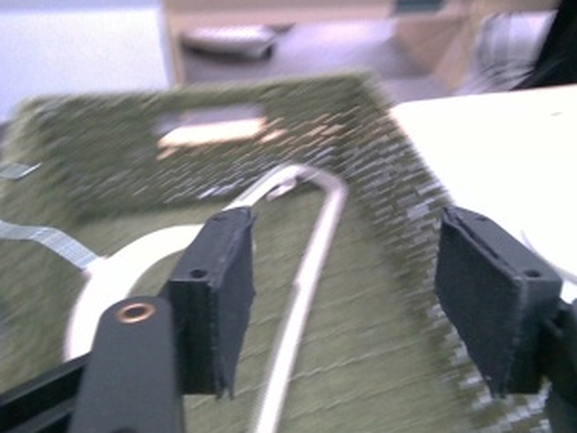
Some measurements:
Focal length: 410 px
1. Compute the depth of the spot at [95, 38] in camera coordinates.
123.8cm
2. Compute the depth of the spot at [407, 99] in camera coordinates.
171.8cm
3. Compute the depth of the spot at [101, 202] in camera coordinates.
36.1cm
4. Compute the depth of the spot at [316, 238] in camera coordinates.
35.9cm
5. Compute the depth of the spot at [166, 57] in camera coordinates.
134.8cm
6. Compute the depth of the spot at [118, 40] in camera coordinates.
126.3cm
